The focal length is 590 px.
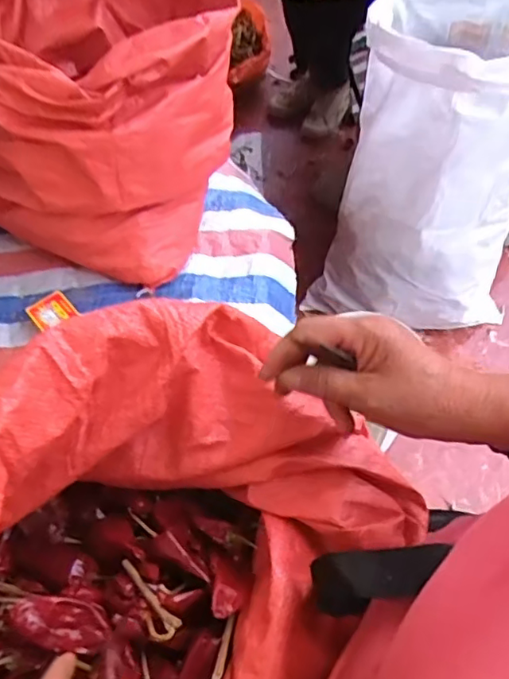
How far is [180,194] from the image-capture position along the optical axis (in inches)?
36.94

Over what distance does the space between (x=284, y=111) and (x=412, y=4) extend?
2.640 feet

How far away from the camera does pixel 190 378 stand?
427mm

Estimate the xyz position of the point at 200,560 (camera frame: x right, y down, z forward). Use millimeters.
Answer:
(-41, 168, 427)

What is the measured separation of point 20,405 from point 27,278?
68.6 cm

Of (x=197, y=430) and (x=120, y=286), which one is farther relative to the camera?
(x=120, y=286)

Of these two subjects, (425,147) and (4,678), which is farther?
(425,147)

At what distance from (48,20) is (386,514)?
3.256ft

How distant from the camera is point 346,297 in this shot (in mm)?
1383

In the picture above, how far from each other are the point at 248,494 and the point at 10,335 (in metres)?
0.63

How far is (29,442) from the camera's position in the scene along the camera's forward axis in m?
0.37

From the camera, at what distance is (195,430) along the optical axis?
43.2 cm

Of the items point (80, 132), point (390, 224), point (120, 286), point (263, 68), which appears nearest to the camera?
point (80, 132)

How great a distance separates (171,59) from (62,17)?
0.36 m

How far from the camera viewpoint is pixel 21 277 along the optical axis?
98.6 centimetres

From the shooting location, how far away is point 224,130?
96.8 centimetres

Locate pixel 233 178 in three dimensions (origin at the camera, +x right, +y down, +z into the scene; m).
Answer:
(-0.042, -0.297, 1.147)

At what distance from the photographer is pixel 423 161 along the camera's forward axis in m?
1.10

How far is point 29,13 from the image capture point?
1.02m

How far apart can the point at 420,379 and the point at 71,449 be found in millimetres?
249

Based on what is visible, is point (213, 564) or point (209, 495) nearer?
point (213, 564)

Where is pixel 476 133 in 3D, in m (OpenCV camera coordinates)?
(0.360, -0.329, 1.026)

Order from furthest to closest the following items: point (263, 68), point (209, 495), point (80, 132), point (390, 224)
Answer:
1. point (263, 68)
2. point (390, 224)
3. point (80, 132)
4. point (209, 495)
